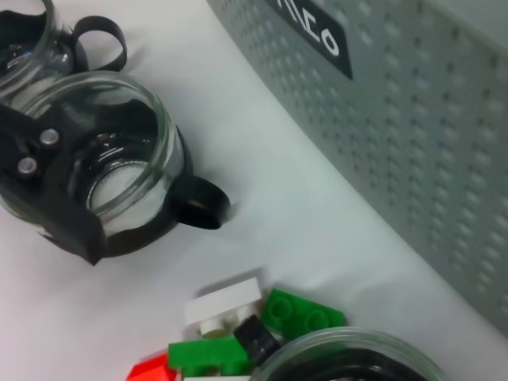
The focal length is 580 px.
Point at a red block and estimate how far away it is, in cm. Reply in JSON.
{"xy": [149, 380], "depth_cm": 22.2}
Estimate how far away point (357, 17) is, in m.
0.14
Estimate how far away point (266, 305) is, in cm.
23.3
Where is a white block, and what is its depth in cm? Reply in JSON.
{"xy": [220, 302], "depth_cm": 23.2}
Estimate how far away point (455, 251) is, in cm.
19.2
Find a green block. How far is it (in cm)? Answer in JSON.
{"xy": [196, 356], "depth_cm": 22.3}
